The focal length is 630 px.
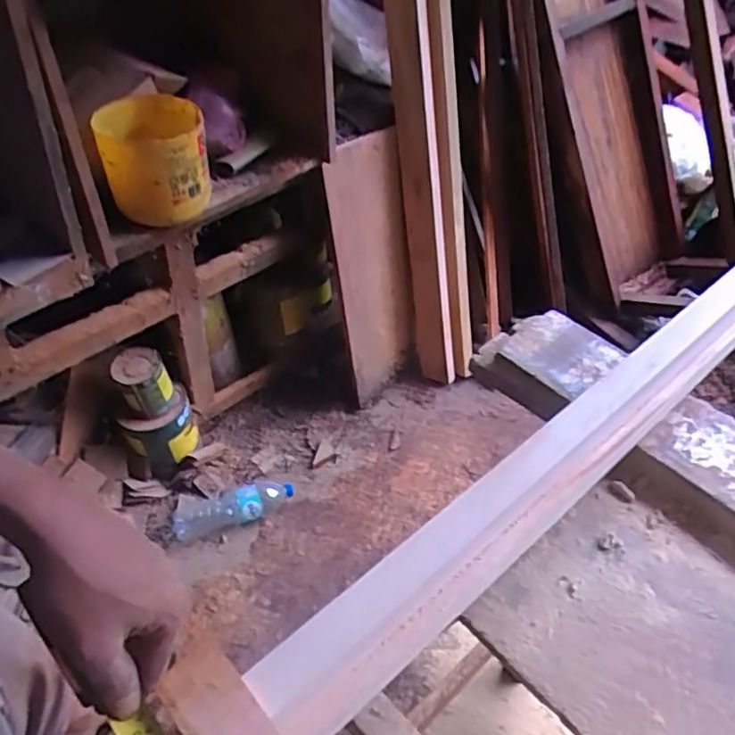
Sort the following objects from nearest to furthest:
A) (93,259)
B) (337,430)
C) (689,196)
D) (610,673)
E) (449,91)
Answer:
(610,673) < (93,259) < (449,91) < (337,430) < (689,196)

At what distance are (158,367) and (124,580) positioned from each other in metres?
1.119

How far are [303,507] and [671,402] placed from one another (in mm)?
1063

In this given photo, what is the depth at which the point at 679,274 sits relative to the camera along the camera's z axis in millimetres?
2149

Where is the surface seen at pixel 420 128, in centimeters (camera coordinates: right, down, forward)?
(11.3, -50.8, 134.0)

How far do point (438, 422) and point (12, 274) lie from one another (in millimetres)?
1174

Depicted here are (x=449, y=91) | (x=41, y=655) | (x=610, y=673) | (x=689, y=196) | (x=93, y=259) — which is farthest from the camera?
(x=689, y=196)

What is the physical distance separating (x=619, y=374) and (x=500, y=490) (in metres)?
0.197

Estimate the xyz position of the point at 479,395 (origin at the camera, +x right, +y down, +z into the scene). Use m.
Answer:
(0.329, 0.082, 1.853)

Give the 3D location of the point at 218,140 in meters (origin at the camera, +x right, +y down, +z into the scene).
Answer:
(-0.293, -0.446, 1.240)

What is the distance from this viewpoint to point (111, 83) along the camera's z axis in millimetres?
1112

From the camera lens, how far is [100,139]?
1011 mm

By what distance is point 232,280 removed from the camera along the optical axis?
1.491 meters

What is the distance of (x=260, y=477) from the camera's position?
1.618m

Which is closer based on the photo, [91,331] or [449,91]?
[449,91]

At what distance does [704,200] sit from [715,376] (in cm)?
95.6

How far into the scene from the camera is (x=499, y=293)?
2.187 meters

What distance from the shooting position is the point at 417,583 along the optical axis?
46.3 cm

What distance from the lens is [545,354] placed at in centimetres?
75.4

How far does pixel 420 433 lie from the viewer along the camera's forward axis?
70.73 inches

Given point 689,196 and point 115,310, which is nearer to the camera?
point 115,310

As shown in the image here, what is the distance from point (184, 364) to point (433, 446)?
680 mm

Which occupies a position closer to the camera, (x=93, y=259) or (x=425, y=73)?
(x=93, y=259)
